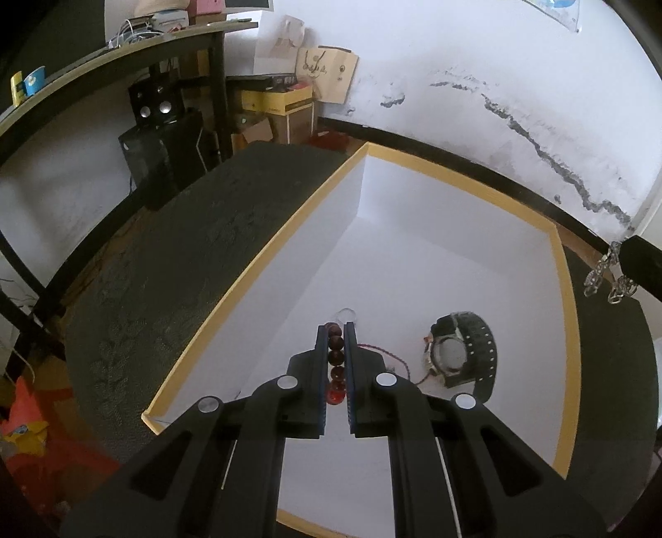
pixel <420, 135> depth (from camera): 4.3 feet
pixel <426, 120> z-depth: 4.0 feet
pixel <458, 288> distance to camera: 0.9 feet
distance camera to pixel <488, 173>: 4.1 feet
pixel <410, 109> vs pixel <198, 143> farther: pixel <410, 109>
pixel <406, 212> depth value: 1.0 feet
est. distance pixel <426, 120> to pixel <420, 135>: 0.3 feet
